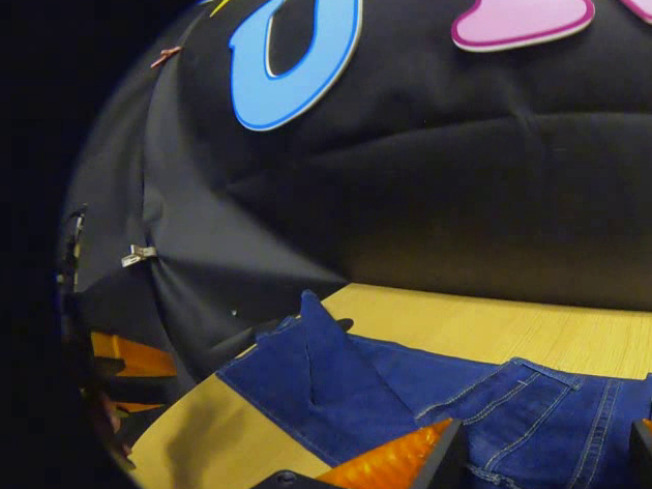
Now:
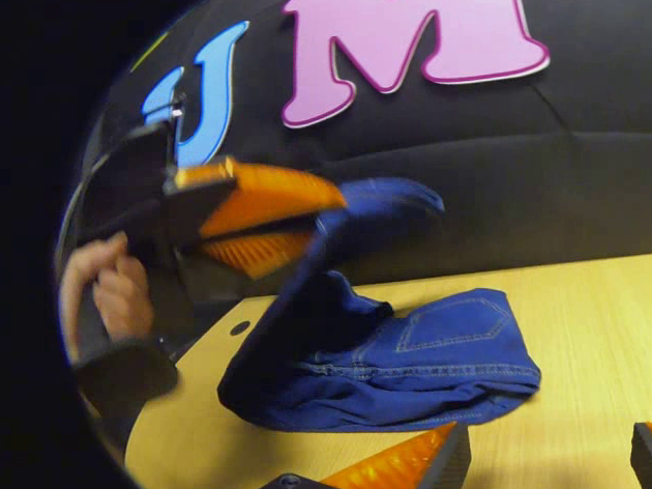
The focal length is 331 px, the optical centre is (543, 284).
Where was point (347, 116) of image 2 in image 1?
[576, 45]
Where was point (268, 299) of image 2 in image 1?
[387, 296]
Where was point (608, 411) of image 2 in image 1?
out of view
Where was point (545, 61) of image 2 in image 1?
out of view
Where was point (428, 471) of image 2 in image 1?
on the gripper
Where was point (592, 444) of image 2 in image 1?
out of view
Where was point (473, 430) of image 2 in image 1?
out of view
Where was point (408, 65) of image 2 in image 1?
out of view
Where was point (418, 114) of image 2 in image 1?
out of view
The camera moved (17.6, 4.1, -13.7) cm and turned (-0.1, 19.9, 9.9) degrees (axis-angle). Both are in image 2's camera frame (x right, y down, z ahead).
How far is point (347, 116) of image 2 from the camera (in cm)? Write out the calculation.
Same point in image 1: (576, 45)
Lens distortion: too large to triangulate
Estimated depth ≈ 31.7 cm
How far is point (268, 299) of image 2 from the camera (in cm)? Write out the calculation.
Same point in image 1: (387, 296)
Lens distortion: too large to triangulate
Estimated depth ≈ 50.5 cm
